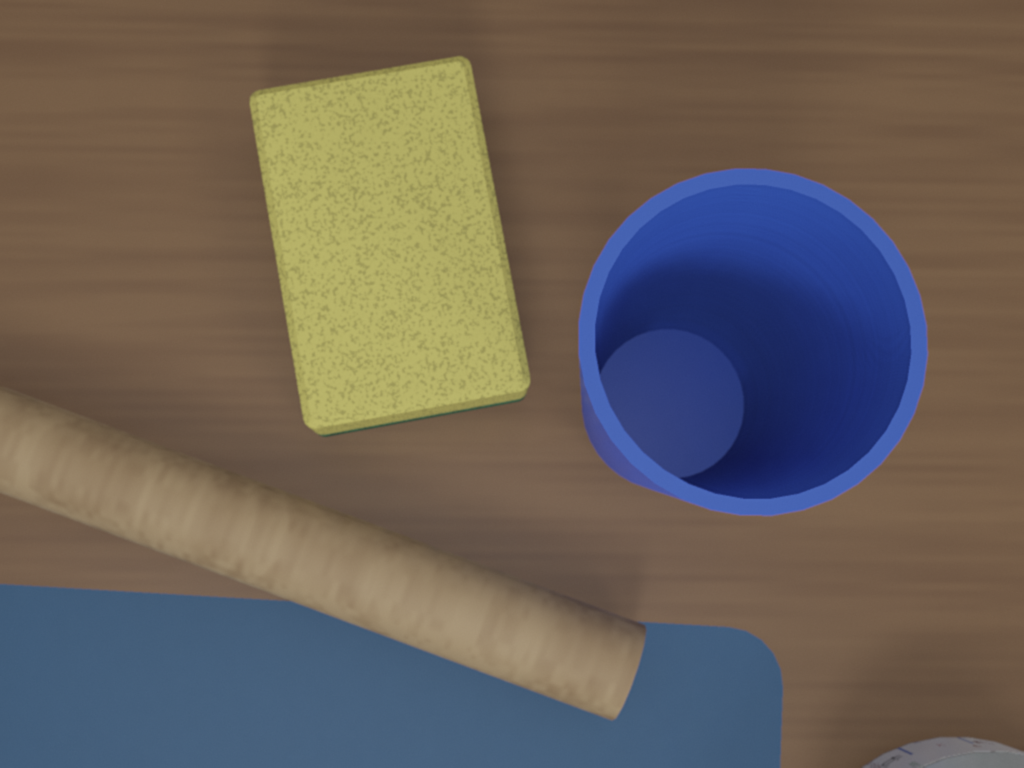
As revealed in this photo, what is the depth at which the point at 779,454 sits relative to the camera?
0.311m

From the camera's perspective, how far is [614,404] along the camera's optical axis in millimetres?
363

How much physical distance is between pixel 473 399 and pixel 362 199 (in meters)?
0.057

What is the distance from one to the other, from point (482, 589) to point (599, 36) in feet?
0.509

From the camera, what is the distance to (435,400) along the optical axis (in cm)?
33.8

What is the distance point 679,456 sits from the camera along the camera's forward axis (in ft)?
1.186

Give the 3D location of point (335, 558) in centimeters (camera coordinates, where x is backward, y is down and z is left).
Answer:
(-33.4, 4.2, 4.3)

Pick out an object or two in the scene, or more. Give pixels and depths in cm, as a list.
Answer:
- sponge (389, 247): 34.2 cm

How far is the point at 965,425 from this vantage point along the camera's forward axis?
0.369m

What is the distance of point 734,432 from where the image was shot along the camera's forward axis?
14.28 inches

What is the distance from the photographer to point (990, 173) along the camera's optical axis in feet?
1.240

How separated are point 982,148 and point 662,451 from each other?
0.403 feet

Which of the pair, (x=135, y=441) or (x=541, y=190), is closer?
(x=135, y=441)

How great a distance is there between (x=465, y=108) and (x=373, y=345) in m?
0.064

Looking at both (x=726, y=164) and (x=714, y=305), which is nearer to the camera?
(x=714, y=305)

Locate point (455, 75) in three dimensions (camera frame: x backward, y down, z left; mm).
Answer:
(-348, -78, 14)

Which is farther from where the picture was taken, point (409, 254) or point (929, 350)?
point (929, 350)

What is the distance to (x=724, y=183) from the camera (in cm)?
25.9
